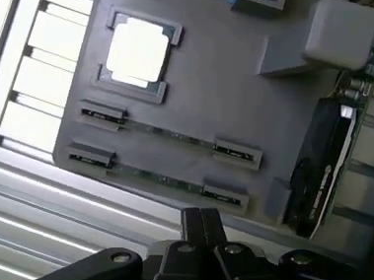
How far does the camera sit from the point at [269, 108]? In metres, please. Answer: The depth is 0.314 m.
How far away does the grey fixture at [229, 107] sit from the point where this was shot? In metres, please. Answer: I'd estimate 0.313 m.
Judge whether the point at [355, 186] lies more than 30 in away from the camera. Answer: No
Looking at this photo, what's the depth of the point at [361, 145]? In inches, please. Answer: The point at [361, 145] sits about 13.1 in away.
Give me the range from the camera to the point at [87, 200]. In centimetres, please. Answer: About 32.8 cm from the camera.
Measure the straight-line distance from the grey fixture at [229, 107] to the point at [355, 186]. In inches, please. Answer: About 5.0 in apart.
